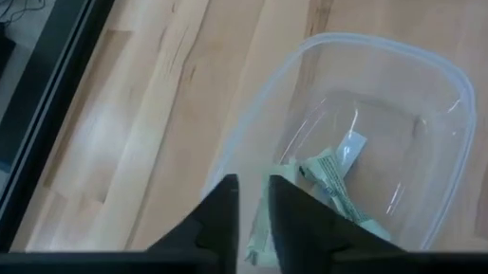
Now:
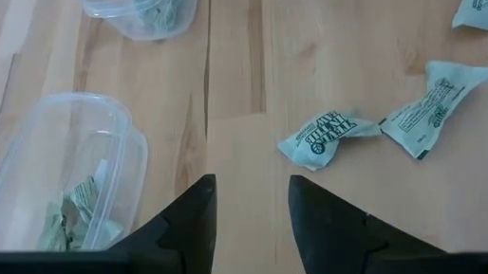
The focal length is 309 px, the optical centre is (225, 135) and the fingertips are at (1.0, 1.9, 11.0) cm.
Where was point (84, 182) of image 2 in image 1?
[330, 156]
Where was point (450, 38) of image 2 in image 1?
out of view
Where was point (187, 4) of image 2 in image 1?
out of view
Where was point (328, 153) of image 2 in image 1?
out of view
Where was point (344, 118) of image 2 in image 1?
out of view
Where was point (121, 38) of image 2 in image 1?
out of view
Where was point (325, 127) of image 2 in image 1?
out of view
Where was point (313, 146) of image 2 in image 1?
out of view
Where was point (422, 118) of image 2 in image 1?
out of view
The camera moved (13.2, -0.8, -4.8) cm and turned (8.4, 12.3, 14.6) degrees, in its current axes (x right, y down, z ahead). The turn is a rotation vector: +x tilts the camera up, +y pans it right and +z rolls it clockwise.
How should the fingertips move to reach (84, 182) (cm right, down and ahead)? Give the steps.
In image 1: (330, 156)
Lens distortion: small
With the camera's turn undone = (330, 156) rotated by (-8.4, -12.3, -14.6) degrees = (269, 182)
Parallax in x = 269 - 84 = 185 px
Pixels from centre = 269 - 225 = 44 px
Depth = (focal length × move right - pixels from centre × move ahead) / parallax = (309 × 13.2 - 44 × (-4.8)) / 185 = (4078.8 - (-211.2)) / 185 = 4290 / 185 = 23.2 cm
Right of the camera = (x - centre x) × depth / focal length = (84 - 225) × 23.2 / 309 = -10.6 cm
Down from the camera = (y - centre y) × depth / focal length = (182 - 135) × 23.2 / 309 = 3.5 cm
Offset = (right, down, depth) - fingertips = (-10.6, 3.5, 23.2) - (1.0, 1.9, 11.0) = (-11.6, 1.6, 12.2) cm
Between the fingers? no
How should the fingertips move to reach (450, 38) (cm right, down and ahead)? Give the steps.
In image 1: out of view, so can't triangulate
Depth ≈ 18.5 cm
Right of the camera ≈ 13.6 cm
Down from the camera ≈ -5.9 cm
Offset = (right, down, depth) - fingertips = (13.6, -5.9, 18.5) - (1.0, 1.9, 11.0) = (12.6, -7.8, 7.5) cm
Between the fingers? no
